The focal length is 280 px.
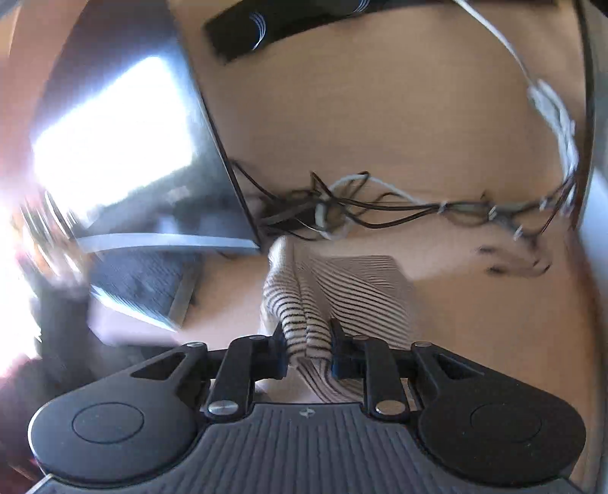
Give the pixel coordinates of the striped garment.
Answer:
(341, 293)

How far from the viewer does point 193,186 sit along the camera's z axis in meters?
0.285

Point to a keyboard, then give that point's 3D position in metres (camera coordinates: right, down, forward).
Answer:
(152, 281), at (-0.271, 0.034, 0.443)

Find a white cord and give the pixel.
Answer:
(551, 114)

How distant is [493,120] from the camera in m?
0.268

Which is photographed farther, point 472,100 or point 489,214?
point 489,214

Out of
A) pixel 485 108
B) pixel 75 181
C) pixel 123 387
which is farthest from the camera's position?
pixel 75 181

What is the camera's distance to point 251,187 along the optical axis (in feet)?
1.725

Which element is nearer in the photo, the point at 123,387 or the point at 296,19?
the point at 123,387

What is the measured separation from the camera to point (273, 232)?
1.543 feet

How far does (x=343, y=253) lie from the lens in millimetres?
390

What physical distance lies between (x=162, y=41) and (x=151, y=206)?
23.0 centimetres

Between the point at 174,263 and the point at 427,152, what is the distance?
16.74 inches

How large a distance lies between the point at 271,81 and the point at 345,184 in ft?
0.625

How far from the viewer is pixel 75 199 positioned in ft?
1.551

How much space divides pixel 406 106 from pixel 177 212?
319mm

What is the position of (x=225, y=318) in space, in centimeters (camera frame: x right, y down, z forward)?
(-11.2, 7.6, 37.1)

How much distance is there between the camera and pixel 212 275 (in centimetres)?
45.3

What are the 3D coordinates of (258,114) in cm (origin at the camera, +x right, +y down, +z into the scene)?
(-7.9, -23.3, 40.6)

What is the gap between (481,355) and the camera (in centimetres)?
22.2
